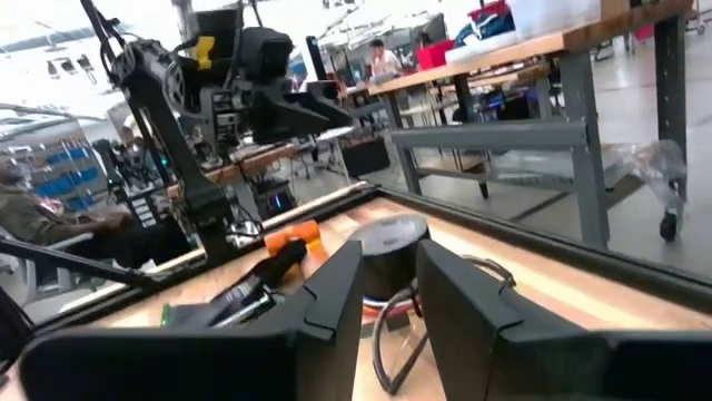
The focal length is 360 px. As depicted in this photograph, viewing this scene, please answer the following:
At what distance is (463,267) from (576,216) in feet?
7.991

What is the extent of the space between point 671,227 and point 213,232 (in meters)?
1.979

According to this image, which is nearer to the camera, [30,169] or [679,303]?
[679,303]

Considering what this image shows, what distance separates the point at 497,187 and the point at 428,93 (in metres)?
1.152

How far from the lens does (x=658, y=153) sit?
144.3 centimetres

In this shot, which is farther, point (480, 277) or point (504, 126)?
point (504, 126)

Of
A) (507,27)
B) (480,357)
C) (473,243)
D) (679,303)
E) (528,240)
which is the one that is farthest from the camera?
(507,27)

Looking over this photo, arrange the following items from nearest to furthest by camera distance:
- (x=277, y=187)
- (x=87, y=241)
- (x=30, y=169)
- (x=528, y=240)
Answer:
1. (x=528, y=240)
2. (x=87, y=241)
3. (x=277, y=187)
4. (x=30, y=169)

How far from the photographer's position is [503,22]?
146.5 cm

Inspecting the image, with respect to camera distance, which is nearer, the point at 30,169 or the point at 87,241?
the point at 87,241

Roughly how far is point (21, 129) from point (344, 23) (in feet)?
14.114

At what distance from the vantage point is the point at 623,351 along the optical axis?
35 millimetres

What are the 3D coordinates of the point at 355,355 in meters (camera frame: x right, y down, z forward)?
(0.000, 0.038, 0.087)

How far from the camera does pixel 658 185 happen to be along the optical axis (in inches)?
54.58

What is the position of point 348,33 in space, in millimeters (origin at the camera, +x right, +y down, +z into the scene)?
(-72, -2414, 5266)

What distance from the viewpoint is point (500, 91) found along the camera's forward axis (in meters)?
3.718

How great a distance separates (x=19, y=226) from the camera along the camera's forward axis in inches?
84.25

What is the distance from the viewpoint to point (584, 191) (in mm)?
1329

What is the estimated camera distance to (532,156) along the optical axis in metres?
1.786

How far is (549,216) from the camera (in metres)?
2.245

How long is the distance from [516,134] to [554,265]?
1.229 meters

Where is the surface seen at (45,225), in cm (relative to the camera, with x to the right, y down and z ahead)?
(-192.8, 16.9, 222.6)

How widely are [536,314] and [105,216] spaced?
9.302 feet
